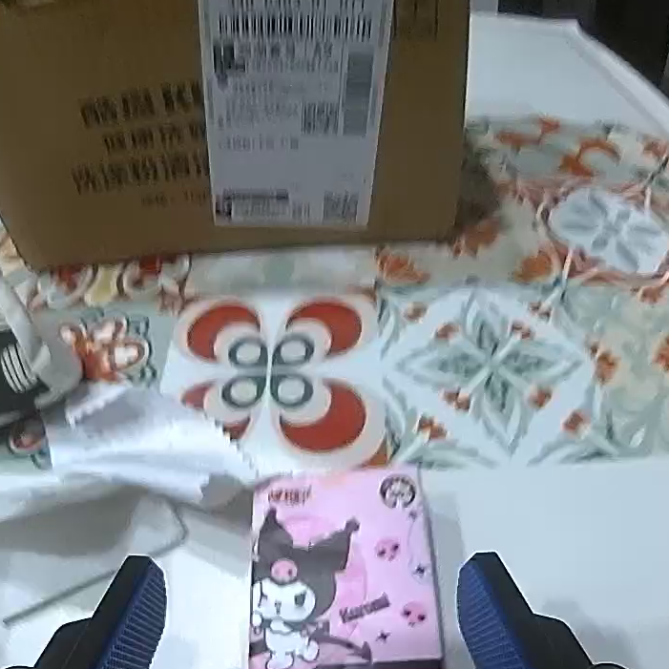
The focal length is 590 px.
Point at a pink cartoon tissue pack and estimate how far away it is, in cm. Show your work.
Location: (346, 593)
Edges: (249, 596), (439, 590)
Span in pixels = sqrt((439 - 249)**2 + (596 - 590)**2) = 190 px
Real span ~ 5.2 cm
Depth = focal length * real span / span in pixels = 590 * 5.2 / 190 = 16.1 cm
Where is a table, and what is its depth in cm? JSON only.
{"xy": [636, 612], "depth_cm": 16.6}
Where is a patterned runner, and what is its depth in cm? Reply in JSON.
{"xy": [588, 344], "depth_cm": 23.5}
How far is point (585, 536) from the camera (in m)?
0.184
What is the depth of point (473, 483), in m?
0.202
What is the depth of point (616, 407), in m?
0.215
